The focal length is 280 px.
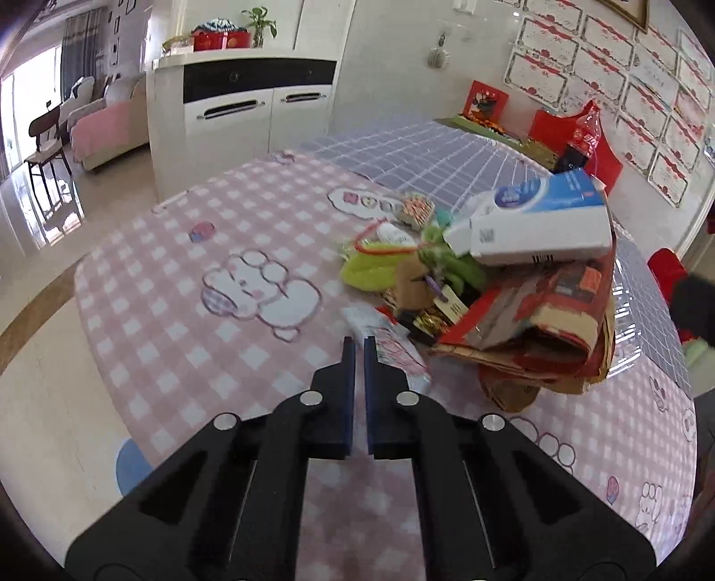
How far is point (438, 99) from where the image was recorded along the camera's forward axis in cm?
104.5

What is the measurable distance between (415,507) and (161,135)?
1.345 metres

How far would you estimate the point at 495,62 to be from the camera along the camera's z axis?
2.644 ft

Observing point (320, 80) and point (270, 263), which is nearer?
point (270, 263)

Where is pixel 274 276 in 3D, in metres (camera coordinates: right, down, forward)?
(-0.057, 0.001, 0.179)

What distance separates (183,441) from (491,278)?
0.667ft

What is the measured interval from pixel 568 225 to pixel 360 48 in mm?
1461

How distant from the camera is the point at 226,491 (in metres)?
0.045

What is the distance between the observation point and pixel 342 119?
52.67 inches

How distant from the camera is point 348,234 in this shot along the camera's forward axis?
227 millimetres

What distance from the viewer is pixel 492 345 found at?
0.110 meters

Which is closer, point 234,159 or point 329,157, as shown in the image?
point 329,157

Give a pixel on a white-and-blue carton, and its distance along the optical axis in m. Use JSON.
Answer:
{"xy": [537, 224], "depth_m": 0.137}

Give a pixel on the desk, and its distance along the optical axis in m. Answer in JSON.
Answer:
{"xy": [187, 313], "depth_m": 0.143}

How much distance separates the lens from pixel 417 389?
0.135 meters

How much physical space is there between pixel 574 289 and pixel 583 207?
6.2cm

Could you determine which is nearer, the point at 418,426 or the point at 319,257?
the point at 418,426

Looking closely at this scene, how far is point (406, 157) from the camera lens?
40.0 cm

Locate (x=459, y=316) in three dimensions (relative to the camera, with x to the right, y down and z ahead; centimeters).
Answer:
(6.1, 2.5, 15.9)
